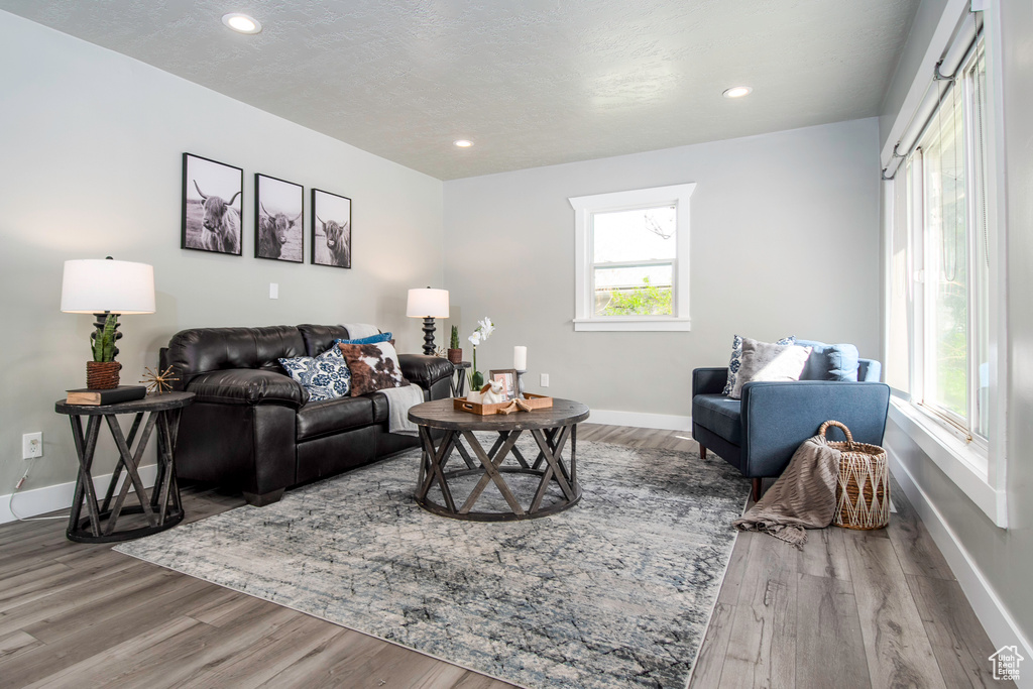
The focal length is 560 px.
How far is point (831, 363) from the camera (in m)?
3.305
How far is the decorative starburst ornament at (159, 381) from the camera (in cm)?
303.7
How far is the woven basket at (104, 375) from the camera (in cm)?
246.3
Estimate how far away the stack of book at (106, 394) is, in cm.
236.9
